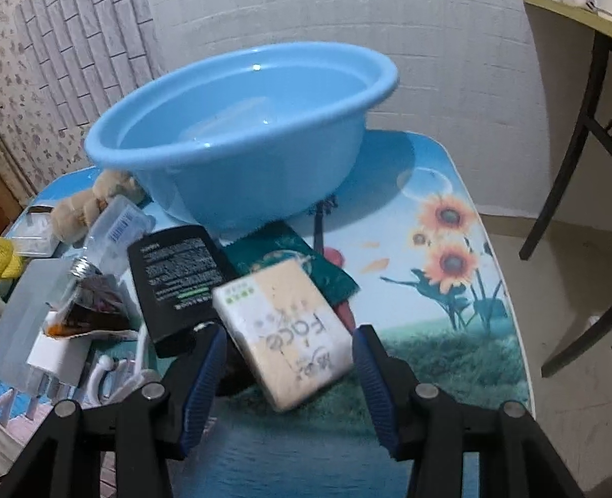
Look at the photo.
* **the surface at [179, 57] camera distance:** 25.5 inches
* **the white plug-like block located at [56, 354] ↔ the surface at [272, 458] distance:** 5.6 inches
